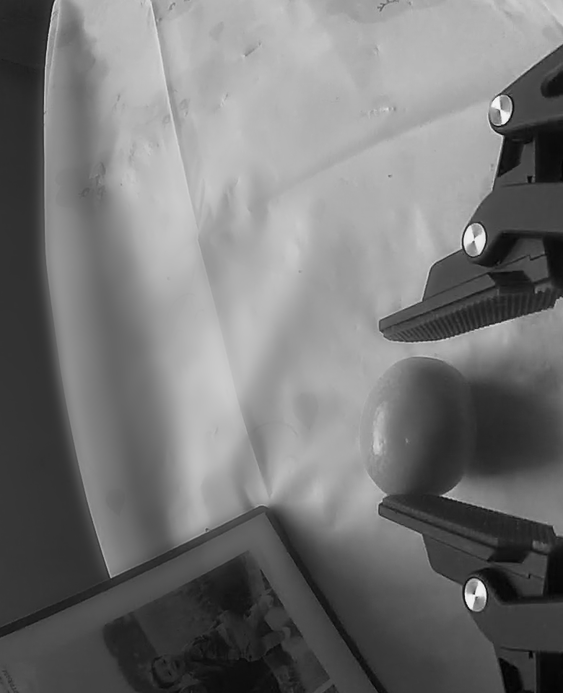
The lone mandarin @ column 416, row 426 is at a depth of twelve centimetres.
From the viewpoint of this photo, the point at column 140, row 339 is twenty-three centimetres away.
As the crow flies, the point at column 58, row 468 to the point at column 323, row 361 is forty-two centimetres.
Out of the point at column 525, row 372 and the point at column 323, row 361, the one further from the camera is the point at column 323, row 361.
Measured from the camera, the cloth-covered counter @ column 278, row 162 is eighteen centimetres away.
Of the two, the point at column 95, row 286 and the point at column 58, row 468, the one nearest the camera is the point at column 95, row 286.
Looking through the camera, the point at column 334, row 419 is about seventeen centimetres away.
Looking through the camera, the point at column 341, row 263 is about seventeen centimetres away.
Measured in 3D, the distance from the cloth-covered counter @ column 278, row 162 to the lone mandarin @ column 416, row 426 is thirteen centimetres.
